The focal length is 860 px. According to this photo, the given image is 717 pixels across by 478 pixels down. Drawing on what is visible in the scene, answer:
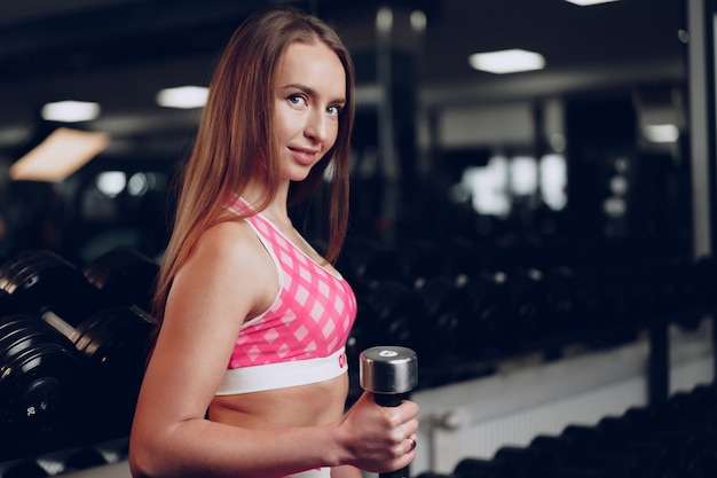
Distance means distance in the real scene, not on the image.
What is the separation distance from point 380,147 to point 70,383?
9.62 ft

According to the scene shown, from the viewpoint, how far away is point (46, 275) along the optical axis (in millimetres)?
1256

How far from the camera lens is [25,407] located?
102cm

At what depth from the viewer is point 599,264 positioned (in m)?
2.59

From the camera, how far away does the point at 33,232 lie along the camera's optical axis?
3.19 metres

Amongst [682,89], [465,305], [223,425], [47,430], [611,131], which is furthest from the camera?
[611,131]

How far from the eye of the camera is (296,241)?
1009mm

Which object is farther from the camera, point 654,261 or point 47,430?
point 654,261

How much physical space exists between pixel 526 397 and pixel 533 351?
377 millimetres

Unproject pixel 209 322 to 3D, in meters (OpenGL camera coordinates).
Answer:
(-0.14, -0.08, -0.79)

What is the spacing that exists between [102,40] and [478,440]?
2.80 metres

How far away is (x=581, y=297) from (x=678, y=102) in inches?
77.3

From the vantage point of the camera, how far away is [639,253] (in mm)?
3092

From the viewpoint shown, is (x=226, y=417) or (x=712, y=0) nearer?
(x=226, y=417)

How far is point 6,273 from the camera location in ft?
4.08

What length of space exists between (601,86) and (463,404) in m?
5.01

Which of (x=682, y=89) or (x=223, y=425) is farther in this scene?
(x=682, y=89)

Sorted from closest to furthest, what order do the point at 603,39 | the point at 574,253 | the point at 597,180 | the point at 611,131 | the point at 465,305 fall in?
the point at 465,305 → the point at 574,253 → the point at 603,39 → the point at 597,180 → the point at 611,131

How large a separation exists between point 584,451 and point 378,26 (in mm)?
2399

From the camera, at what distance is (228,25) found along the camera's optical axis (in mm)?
3830

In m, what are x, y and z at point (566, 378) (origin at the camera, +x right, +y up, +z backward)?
(0.61, -0.41, -2.53)

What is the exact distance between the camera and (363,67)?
392cm

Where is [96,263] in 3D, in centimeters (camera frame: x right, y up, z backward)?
(-41, -4, -135)
